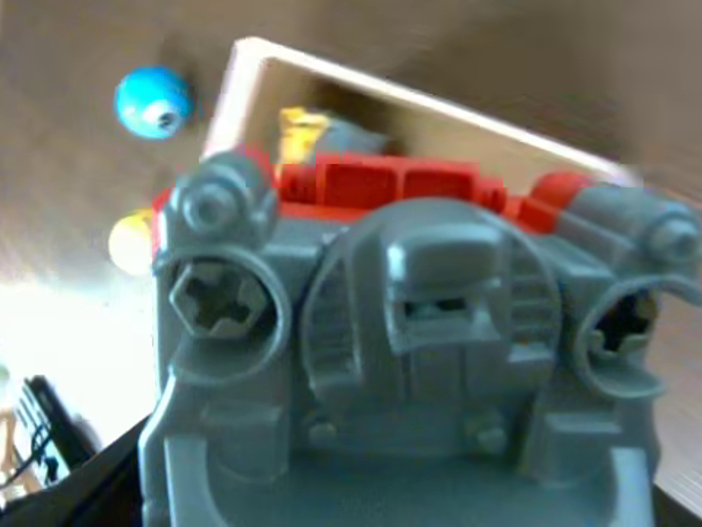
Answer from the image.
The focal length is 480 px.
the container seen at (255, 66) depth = 24 cm
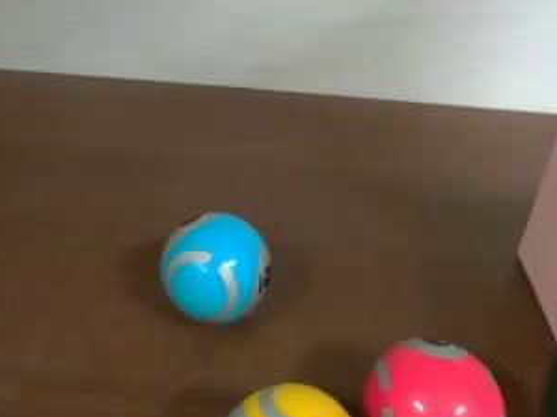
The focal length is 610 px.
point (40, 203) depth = 44 cm
